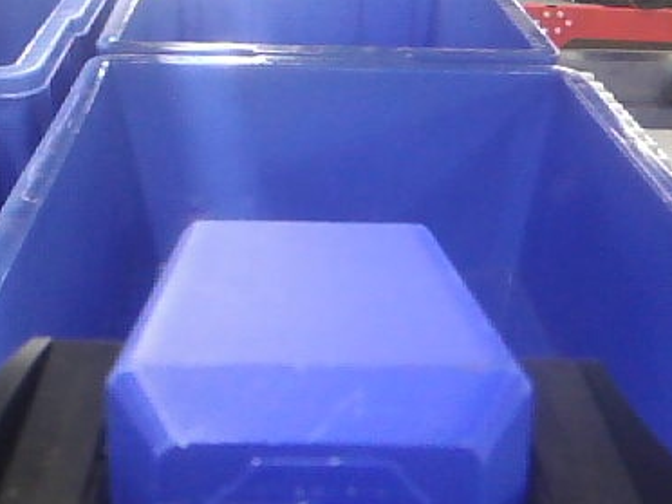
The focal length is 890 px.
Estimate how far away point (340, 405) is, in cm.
8.2
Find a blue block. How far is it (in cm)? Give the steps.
Location: (311, 349)
Edges: (109, 451), (530, 461)
Size in the image = √((530 - 109)² + (461 - 451)²) = 421 px
Actual size ≈ 4.2 cm
Depth = focal length · actual size / size in the image = 890 · 4.2 / 421 = 8.9 cm
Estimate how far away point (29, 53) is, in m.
0.560
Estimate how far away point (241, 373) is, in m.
0.086
